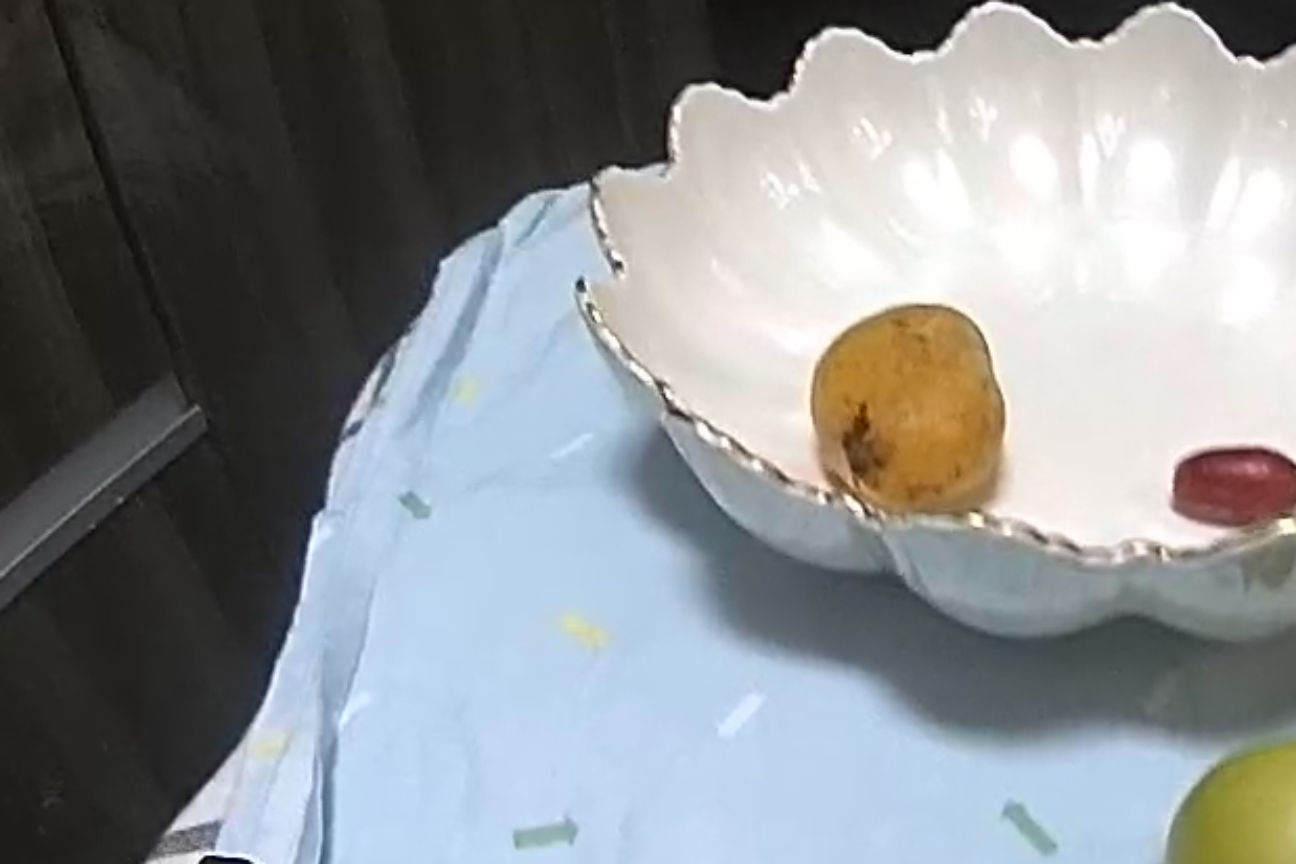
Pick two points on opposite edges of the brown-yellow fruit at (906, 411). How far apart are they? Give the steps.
Real size ≈ 4.7 cm
Edge pixels: (811, 411), (1006, 411)
Size in the image = 1006 - 811 = 195 px
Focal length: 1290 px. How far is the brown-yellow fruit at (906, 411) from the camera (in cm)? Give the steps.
Distance from the camera = focal length × real size / size in the image = 1290 × 4.7 / 195 = 31.1 cm
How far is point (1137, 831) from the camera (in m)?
0.252
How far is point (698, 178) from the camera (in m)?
0.379
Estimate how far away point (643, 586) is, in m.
0.318
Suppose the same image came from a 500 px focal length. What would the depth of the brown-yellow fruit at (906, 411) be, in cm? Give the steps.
Distance from the camera = focal length × real size / size in the image = 500 × 4.7 / 195 = 12.1 cm
